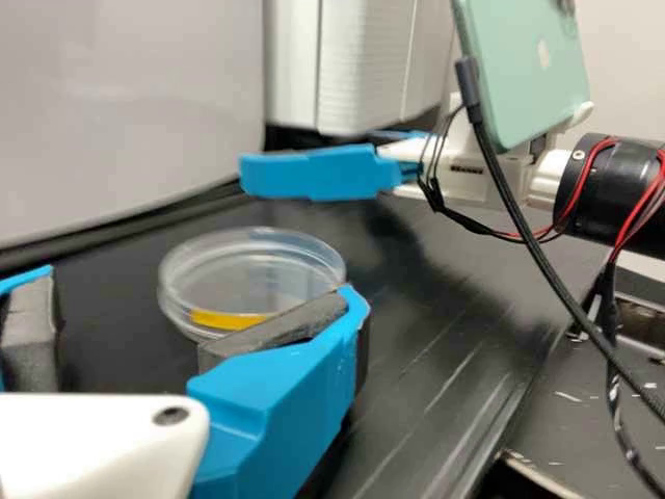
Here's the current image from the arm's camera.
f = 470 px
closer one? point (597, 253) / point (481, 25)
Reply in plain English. It's point (481, 25).
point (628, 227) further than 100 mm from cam Yes
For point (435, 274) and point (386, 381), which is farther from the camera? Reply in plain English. Point (435, 274) is the more distant one.
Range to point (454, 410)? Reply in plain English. 197 mm.
